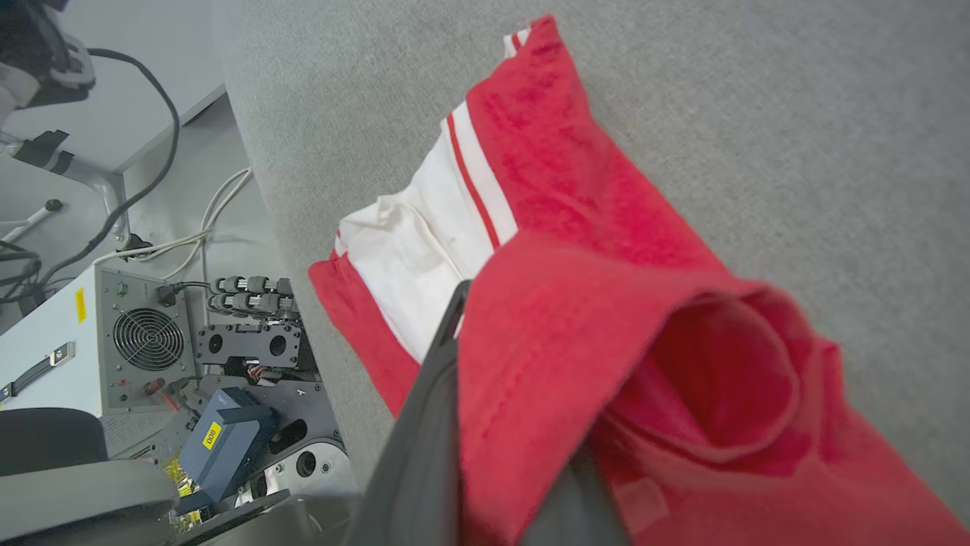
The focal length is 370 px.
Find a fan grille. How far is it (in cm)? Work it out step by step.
Location: (148, 337)
Endpoints: (122, 313), (173, 364)
Span in the image = sqrt((173 - 122)^2 + (364 - 313)^2) = 72 px
Real span ≈ 11.2 cm
Distance = focal length * real span / span in the image = 370 * 11.2 / 72 = 57.6 cm
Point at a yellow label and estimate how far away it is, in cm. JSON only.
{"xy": [211, 435], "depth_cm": 42.3}
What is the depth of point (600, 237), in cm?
15.1
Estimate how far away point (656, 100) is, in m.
0.168
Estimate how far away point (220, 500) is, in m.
0.424
